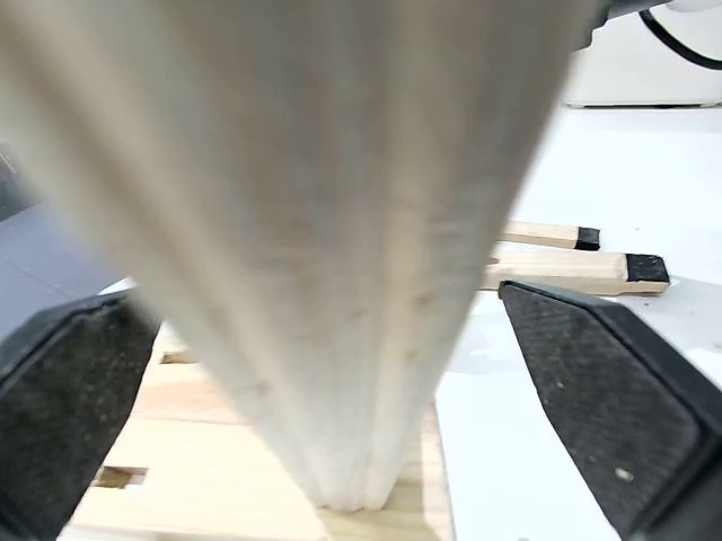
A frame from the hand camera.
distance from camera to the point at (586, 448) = 70 mm
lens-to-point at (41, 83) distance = 39 mm
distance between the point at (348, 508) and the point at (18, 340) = 131 mm
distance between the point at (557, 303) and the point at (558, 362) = 13 mm
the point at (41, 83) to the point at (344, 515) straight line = 170 mm
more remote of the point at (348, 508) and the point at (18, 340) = the point at (348, 508)
